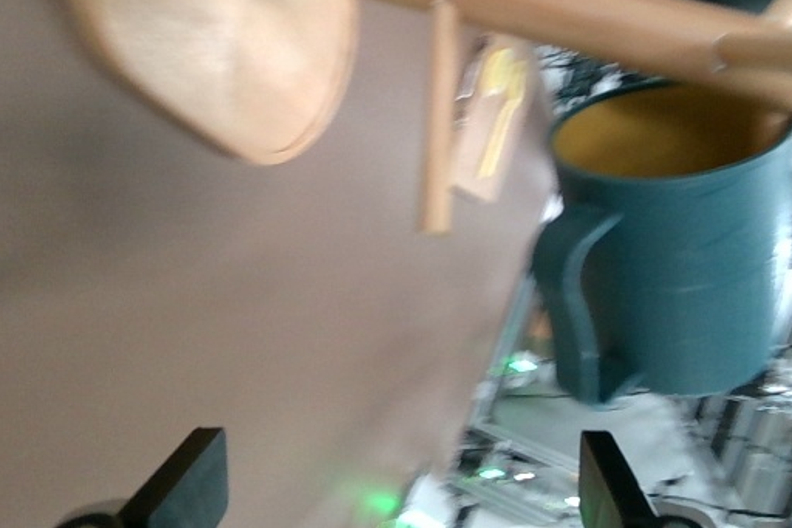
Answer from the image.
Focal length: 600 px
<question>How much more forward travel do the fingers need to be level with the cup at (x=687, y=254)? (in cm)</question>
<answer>~3.1 centimeters</answer>
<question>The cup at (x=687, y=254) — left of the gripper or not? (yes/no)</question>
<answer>No</answer>
